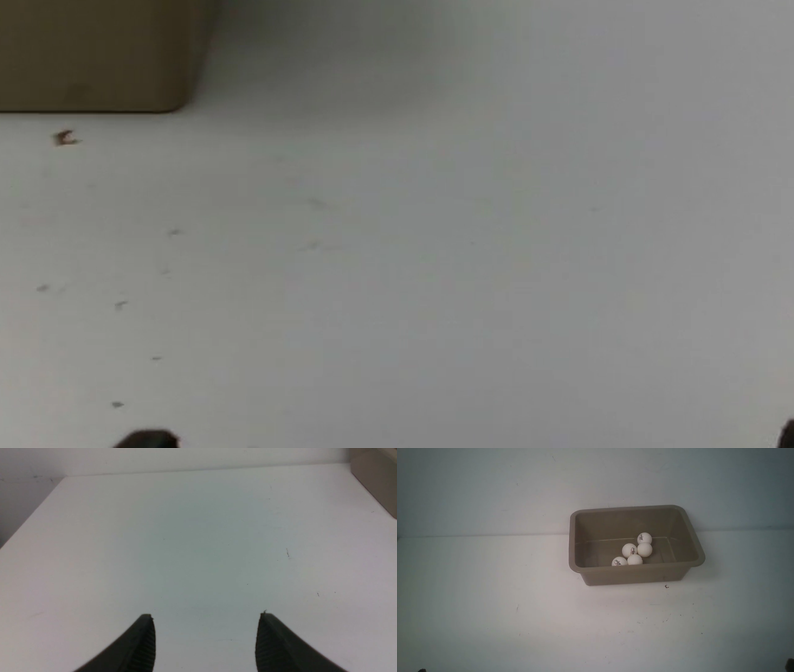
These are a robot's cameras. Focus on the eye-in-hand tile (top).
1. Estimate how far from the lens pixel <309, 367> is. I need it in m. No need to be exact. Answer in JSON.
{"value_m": 0.32}
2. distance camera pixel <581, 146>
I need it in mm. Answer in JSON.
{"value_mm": 407}
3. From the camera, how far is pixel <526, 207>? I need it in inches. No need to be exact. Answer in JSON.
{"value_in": 15}
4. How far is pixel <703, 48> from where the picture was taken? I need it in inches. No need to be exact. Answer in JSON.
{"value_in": 18}
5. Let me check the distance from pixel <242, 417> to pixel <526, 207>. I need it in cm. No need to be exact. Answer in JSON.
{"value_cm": 13}
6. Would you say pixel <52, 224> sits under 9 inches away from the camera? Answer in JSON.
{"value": false}
